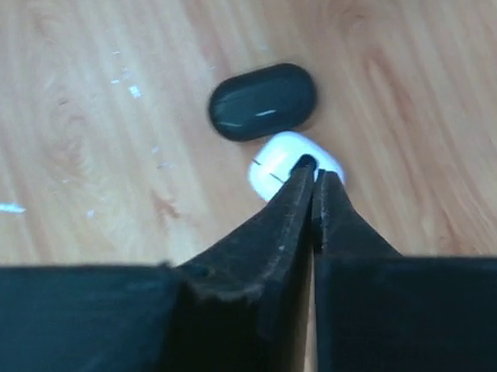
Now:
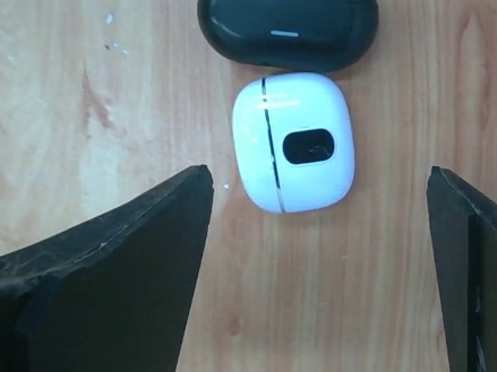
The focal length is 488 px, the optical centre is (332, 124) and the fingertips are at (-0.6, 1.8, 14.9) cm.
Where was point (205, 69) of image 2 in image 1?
[224, 155]
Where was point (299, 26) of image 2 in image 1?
[272, 105]
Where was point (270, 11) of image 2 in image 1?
[252, 104]
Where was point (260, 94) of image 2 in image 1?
[262, 156]
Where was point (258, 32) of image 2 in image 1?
[250, 118]
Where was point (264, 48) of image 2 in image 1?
[256, 126]
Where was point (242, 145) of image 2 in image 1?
[265, 189]
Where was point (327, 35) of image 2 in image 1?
[290, 104]
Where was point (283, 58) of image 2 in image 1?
[269, 128]
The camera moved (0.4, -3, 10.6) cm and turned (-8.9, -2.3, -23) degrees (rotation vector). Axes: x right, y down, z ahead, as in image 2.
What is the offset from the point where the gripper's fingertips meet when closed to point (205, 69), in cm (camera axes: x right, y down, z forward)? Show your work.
In image 1: (224, 155)
Lens distortion: small
Without the rotation = (224, 155) rotated by (8.9, 2.3, 23) degrees = (255, 40)
Shift in x = 255 - 205 = 50 px
Pixels from centre = 255 - 332 = -77 px
Depth = (focal length · move right - pixels from centre · move ahead) / shift = (488 · 0.4 - (-77) · 10.6) / 50 = (195.2 - (-816.2)) / 50 = 1011.4 / 50 = 20.2 cm
Right of the camera = (x - centre x) · depth / focal length = (205 - 332) · 20.2 / 488 = -5.3 cm
Down from the camera = (y - centre y) · depth / focal length = (69 - 124) · 20.2 / 488 = -2.3 cm
Offset = (right, down, depth) - fingertips = (-5.3, -2.3, 20.2) - (-0.6, 1.8, 14.9) = (-4.7, -4.1, 5.3) cm
If I closed now, would that point be between the fingertips? no
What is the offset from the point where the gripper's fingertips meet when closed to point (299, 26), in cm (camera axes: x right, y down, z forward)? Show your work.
In image 1: (272, 105)
Lens distortion: small, but the parallax is too slight for a reliable depth
Depth ≈ 17.4 cm
Right of the camera = (x - centre x) · depth / focal length = (299 - 332) · 17.4 / 488 = -1.2 cm
Down from the camera = (y - centre y) · depth / focal length = (26 - 124) · 17.4 / 488 = -3.5 cm
Offset = (right, down, depth) - fingertips = (-1.2, -3.5, 17.4) - (-0.6, 1.8, 14.9) = (-0.6, -5.3, 2.5) cm
If I closed now, would that point be between the fingertips? no
